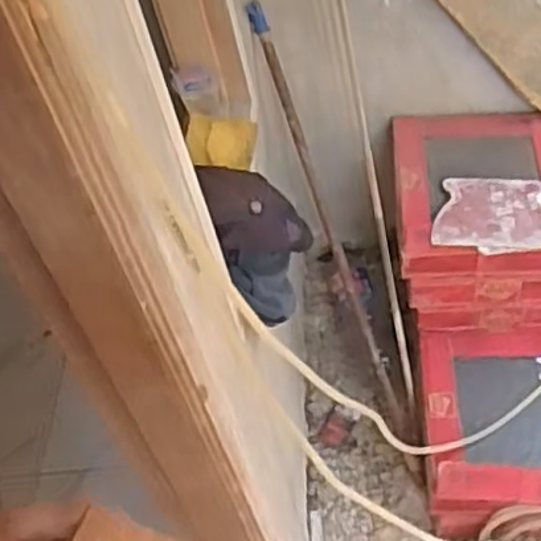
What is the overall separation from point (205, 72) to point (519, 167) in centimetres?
59.4

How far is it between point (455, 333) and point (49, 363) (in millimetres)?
848

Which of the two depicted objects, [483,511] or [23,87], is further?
[483,511]

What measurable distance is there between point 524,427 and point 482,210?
1.202 ft

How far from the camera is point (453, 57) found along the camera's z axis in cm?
136.5

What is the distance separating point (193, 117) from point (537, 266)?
0.620m

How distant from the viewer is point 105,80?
0.579 metres

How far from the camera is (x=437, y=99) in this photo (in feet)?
4.766

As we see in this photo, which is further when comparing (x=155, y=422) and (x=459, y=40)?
(x=459, y=40)

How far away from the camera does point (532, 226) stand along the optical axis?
1.329 metres

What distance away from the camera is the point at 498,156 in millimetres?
1448

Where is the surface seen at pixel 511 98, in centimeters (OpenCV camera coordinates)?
(42.9, -30.6, 143.0)

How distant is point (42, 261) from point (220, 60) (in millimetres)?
629

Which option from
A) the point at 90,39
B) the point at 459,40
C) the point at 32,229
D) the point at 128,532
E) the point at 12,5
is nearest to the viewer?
the point at 128,532

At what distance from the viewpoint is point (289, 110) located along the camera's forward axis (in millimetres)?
1351

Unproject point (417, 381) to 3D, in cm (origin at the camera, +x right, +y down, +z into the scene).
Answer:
(26.6, 19.9, 150.4)

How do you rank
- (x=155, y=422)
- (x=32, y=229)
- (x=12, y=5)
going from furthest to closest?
1. (x=155, y=422)
2. (x=32, y=229)
3. (x=12, y=5)

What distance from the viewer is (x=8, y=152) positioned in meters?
0.550

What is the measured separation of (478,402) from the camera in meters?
1.412

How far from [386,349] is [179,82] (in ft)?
2.248

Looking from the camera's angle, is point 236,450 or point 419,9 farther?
point 419,9

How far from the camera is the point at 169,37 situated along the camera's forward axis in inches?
45.04

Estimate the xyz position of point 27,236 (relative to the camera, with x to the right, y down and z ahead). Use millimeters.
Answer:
(-179, -26, 627)
